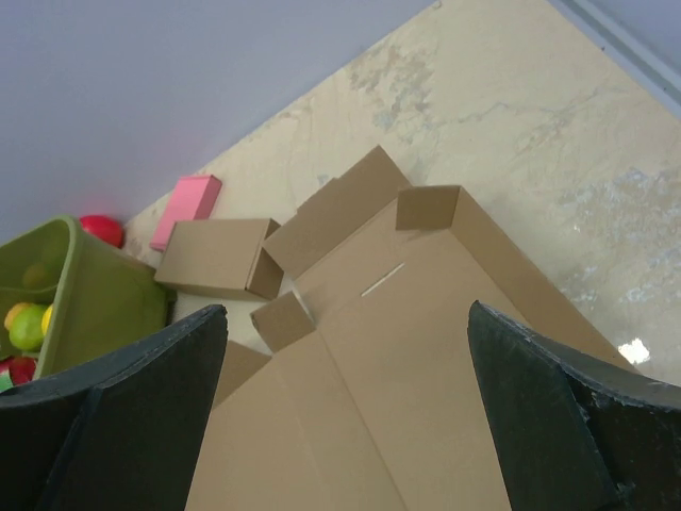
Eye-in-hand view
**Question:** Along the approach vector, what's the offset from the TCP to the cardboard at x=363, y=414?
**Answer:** About 6.3 cm, forward only.

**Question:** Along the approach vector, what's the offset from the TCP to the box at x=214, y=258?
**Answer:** About 25.4 cm, forward only.

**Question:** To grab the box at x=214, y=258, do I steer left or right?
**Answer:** I'm going with left.

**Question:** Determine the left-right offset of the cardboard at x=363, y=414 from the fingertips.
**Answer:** 1.5 cm to the right, more or less.

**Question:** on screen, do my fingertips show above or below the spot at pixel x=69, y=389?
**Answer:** The fingertips appear above the spot at pixel x=69, y=389 in the shot.

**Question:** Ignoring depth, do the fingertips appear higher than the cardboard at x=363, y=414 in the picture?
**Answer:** Yes.

